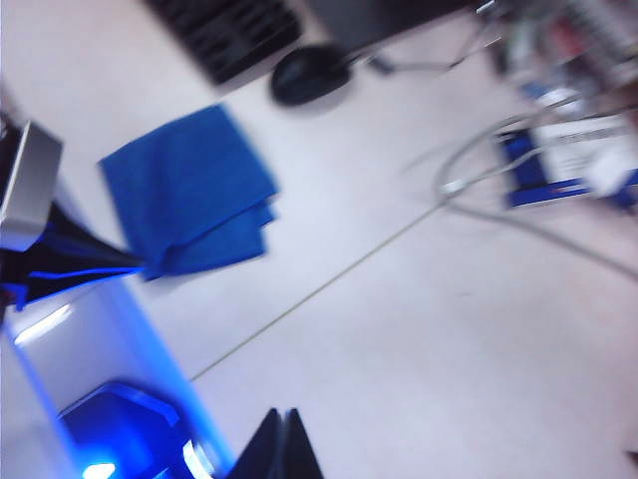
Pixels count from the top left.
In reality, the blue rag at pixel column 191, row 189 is 162 millimetres wide.
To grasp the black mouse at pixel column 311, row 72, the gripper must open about 61 millimetres.
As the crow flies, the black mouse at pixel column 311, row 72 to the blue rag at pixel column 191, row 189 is 199 millimetres.
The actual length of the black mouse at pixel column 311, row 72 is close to 103 millimetres.
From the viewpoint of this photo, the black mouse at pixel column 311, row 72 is 544 millimetres away.
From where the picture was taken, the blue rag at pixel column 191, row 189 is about 501 millimetres away.
